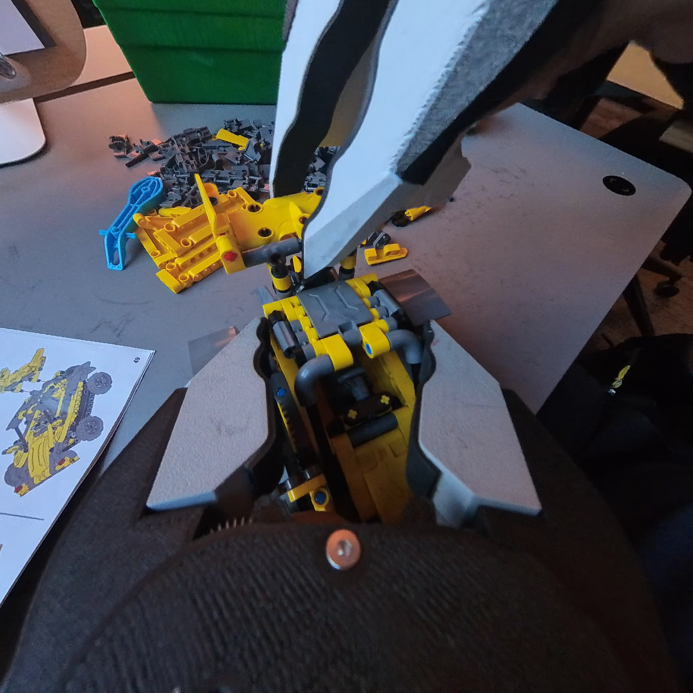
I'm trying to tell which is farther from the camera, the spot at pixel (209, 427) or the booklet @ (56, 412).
The booklet @ (56, 412)
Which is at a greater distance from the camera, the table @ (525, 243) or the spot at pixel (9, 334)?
The table @ (525, 243)
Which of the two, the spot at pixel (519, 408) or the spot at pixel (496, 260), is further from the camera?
The spot at pixel (496, 260)
